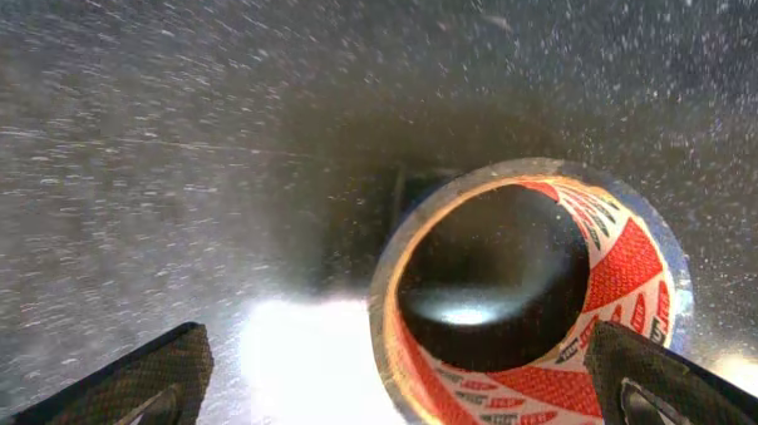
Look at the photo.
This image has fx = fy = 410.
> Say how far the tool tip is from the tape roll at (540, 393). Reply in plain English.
The tape roll is 68 mm away.
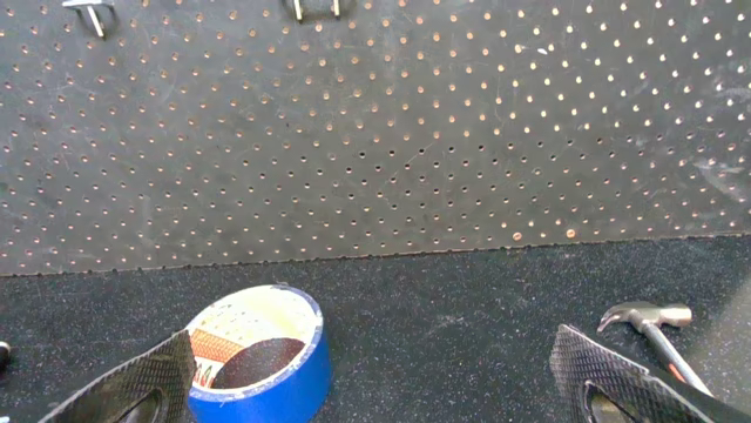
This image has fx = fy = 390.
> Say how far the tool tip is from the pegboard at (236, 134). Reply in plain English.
The pegboard is 275 mm away.
